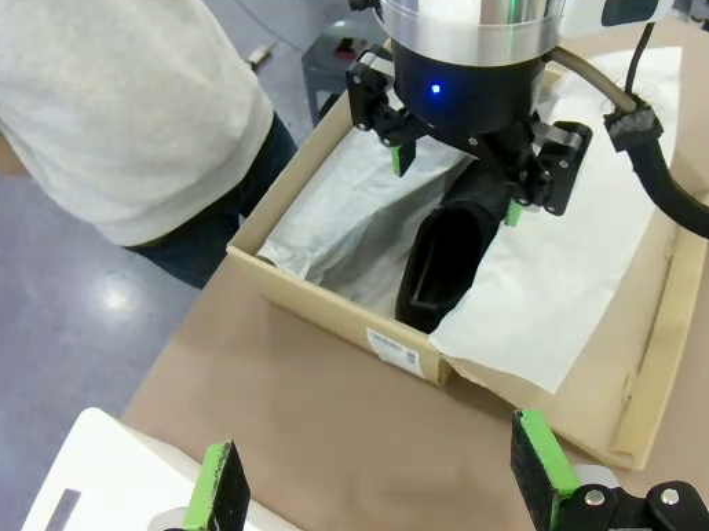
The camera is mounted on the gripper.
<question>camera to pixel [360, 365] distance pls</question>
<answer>Roughly 48.2 cm.</answer>
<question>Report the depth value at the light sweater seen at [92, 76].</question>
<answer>Roughly 45.5 cm.</answer>
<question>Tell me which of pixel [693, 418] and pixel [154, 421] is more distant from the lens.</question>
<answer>Pixel [154, 421].</answer>
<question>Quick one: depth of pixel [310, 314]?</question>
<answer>Roughly 47.8 cm.</answer>
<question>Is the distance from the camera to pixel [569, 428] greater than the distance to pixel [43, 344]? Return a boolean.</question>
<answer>False</answer>
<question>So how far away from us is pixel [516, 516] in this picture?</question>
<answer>Roughly 39.1 cm.</answer>
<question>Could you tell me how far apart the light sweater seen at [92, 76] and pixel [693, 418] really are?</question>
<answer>Roughly 71.0 cm.</answer>
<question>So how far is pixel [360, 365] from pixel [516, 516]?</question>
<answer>Roughly 21.0 cm.</answer>
